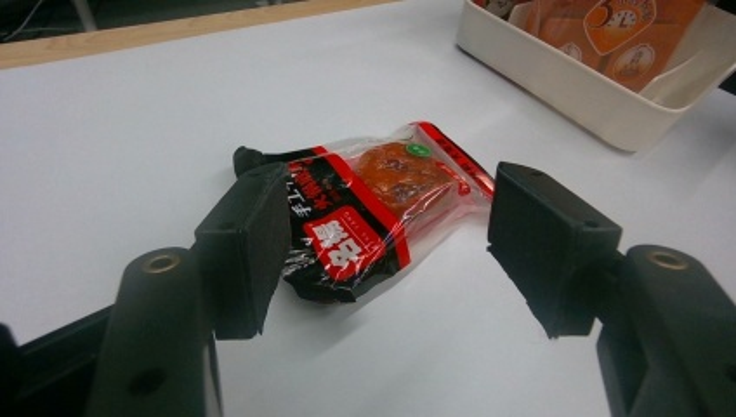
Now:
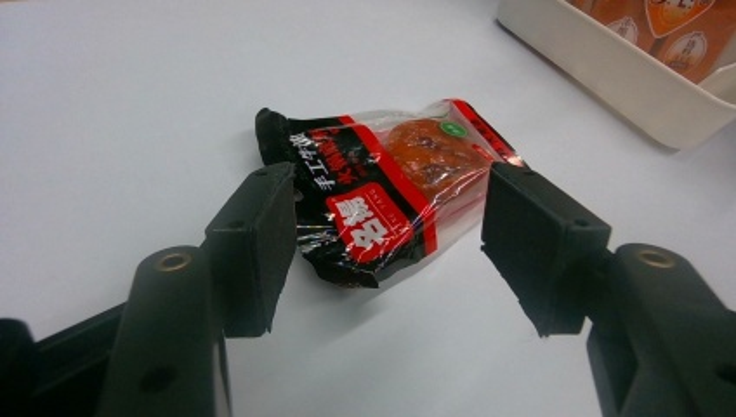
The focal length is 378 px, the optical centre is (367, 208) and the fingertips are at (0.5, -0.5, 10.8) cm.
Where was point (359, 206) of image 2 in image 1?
[335, 228]
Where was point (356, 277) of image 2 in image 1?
[335, 293]
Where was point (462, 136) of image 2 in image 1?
[427, 155]
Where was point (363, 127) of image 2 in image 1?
[335, 156]
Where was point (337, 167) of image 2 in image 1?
[313, 195]
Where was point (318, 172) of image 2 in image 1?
[295, 201]
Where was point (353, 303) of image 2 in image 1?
[333, 319]
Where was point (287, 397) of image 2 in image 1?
[275, 410]
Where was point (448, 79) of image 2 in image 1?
[414, 103]
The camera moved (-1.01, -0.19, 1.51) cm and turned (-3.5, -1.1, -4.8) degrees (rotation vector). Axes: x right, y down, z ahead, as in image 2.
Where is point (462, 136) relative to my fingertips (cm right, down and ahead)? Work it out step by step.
In image 1: (427, 155)
Lens distortion: small
With the camera's turn undone = (427, 155) rotated by (3.5, 1.1, 4.8) degrees = (440, 137)
Disparity in x = 440 - 462 = -22 px
Pixels from centre = 440 - 367 = 73 px
Depth = (focal length * move right - pixels from centre * move ahead) / disparity = (378 * (-1.01) - 73 * 1.51) / (-22) = (-381.78 - 110.23) / (-22) = -492.01 / (-22) = 22.4 cm
Right of the camera = (x - centre x) * depth / focal length = (462 - 367) * 22.4 / 378 = 5.6 cm
Down from the camera = (y - centre y) * depth / focal length = (136 - 208) * 22.4 / 378 = -4.3 cm
Offset = (right, down, depth) - fingertips = (5.6, -4.3, 22.4) - (0.5, -0.5, 10.8) = (5.1, -3.8, 11.6) cm
If I closed now, would that point be between the fingertips? no
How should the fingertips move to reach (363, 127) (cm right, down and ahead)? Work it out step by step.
In image 1: (335, 156)
Lens distortion: small
With the camera's turn undone = (335, 156) rotated by (3.5, 1.1, 4.8) degrees = (347, 130)
Disparity in x = 347 - 363 = -16 px
Pixels from centre = 347 - 367 = -20 px
Depth = (focal length * move right - pixels from centre * move ahead) / disparity = (378 * (-1.01) - (-20) * 1.51) / (-16) = (-381.78 - (-30.2)) / (-16) = -351.58 / (-16) = 22.0 cm
Right of the camera = (x - centre x) * depth / focal length = (363 - 367) * 22.0 / 378 = -0.2 cm
Down from the camera = (y - centre y) * depth / focal length = (127 - 208) * 22.0 / 378 = -4.7 cm
Offset = (right, down, depth) - fingertips = (-0.2, -4.7, 22.0) - (0.5, -0.5, 10.8) = (-0.7, -4.2, 11.2) cm
If I closed now, would that point be between the fingertips? no
